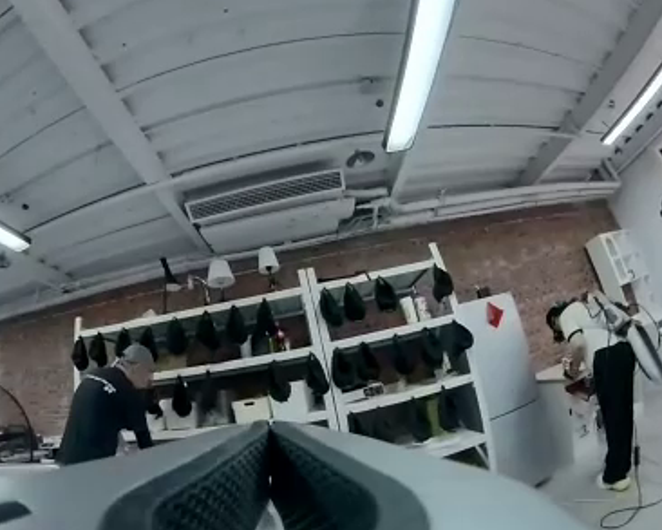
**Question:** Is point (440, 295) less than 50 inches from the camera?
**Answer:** no

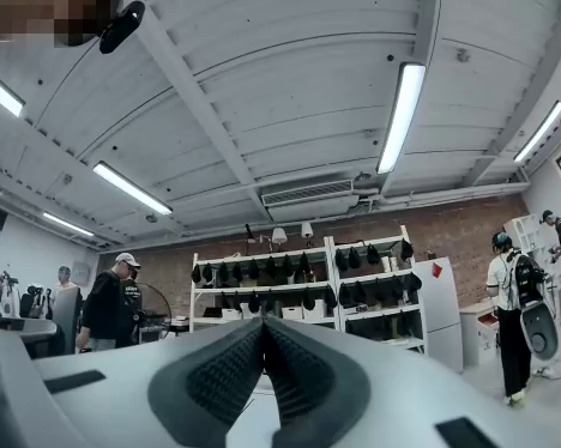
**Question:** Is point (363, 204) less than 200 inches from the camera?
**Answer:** yes

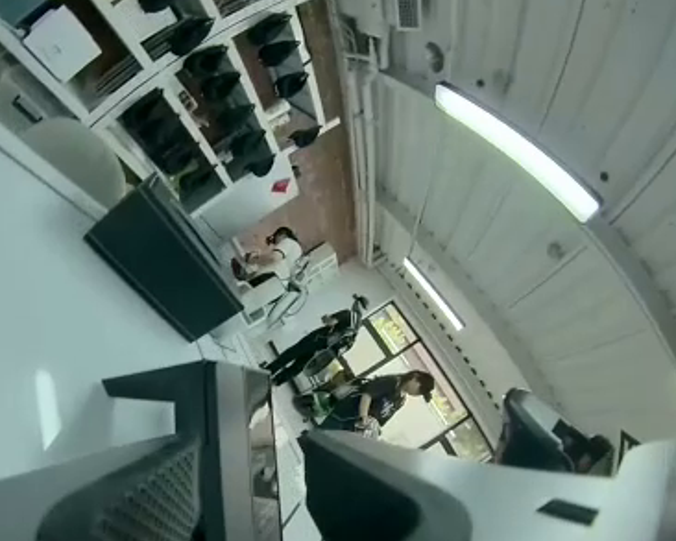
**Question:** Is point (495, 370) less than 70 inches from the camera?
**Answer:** no

